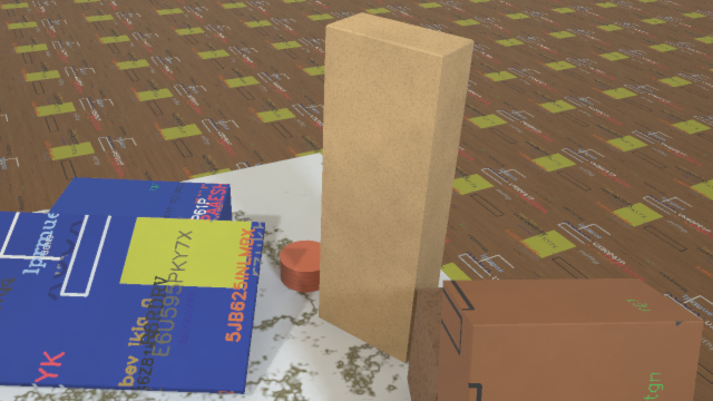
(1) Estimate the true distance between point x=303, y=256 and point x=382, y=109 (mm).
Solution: 150
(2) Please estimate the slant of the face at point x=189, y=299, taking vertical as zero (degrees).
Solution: 68
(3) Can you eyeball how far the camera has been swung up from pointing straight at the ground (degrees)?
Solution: 58
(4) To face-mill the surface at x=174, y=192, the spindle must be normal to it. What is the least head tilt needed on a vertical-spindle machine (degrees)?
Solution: 0
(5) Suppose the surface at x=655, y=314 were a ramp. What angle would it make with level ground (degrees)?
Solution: 20
